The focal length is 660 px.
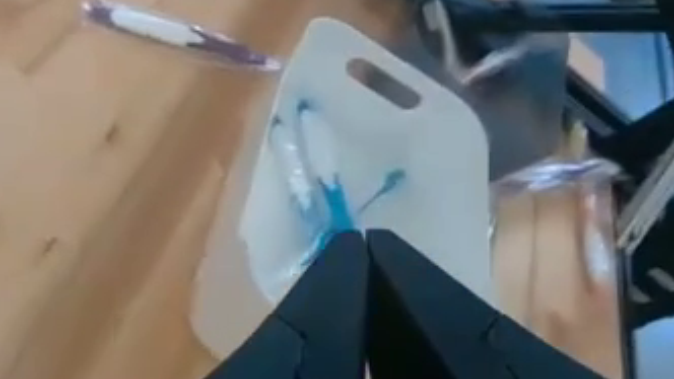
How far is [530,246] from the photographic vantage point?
546 millimetres

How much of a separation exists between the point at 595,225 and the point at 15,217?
0.497 m

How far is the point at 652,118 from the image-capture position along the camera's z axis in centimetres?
65.8

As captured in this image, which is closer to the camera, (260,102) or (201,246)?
(201,246)

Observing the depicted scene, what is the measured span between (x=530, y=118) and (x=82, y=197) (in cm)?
33.8

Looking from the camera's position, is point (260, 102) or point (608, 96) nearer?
point (260, 102)

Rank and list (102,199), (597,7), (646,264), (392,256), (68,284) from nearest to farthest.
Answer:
1. (392,256)
2. (68,284)
3. (102,199)
4. (597,7)
5. (646,264)

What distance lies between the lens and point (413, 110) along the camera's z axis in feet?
1.435

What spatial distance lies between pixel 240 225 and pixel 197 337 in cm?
7.3

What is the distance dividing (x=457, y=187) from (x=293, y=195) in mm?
106

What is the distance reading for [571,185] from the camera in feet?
2.058

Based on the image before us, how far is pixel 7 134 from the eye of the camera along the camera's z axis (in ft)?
1.065

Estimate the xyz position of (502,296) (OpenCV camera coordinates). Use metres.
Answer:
(0.121, 0.078, 0.494)

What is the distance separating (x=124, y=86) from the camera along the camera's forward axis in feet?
1.248

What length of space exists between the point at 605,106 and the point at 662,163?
0.088 metres

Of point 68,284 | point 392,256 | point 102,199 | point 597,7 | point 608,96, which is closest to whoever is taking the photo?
point 392,256

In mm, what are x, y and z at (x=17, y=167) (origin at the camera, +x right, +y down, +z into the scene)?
(-159, -11, 320)

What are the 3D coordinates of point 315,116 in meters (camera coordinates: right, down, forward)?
(-0.015, -0.049, 0.439)

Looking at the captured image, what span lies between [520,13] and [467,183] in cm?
24.9

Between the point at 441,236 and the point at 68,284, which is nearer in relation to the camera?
the point at 68,284

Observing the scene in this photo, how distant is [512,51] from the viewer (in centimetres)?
58.6

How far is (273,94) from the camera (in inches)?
17.69

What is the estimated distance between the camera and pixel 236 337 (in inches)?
13.85
